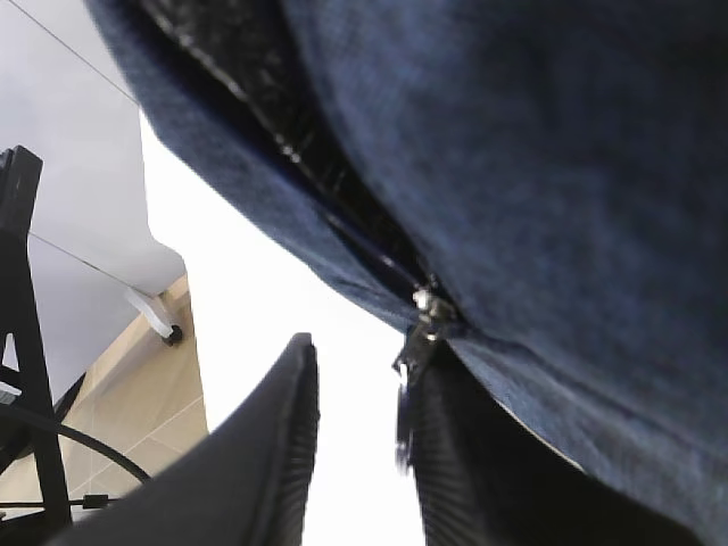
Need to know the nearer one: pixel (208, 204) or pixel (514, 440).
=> Pixel (514, 440).
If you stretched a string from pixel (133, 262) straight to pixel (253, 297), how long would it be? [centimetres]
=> Approx. 150.2 cm.
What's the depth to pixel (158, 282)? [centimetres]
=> Approx. 173.2 cm.
